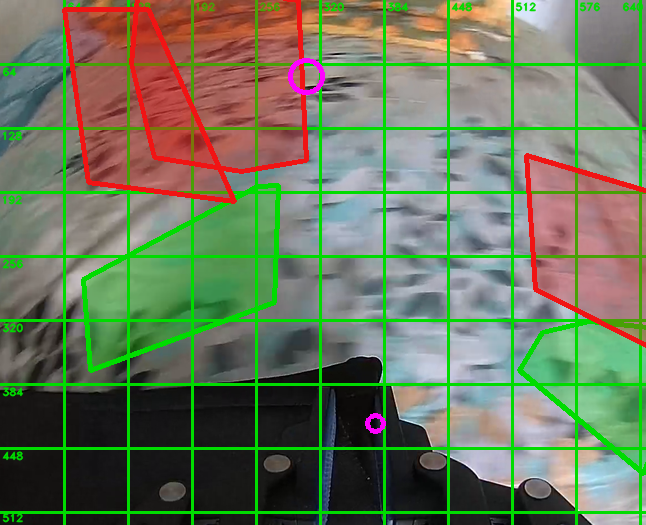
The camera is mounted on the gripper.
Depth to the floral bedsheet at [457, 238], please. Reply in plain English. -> 26.3 centimeters from the camera.
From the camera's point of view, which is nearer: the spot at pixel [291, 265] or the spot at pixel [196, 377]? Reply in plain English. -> The spot at pixel [196, 377] is nearer.
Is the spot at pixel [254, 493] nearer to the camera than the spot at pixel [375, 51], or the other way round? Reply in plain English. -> the spot at pixel [254, 493]
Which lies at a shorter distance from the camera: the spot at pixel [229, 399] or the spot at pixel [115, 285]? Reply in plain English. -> The spot at pixel [229, 399] is closest.
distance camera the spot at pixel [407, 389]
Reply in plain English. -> About 19.9 centimeters.
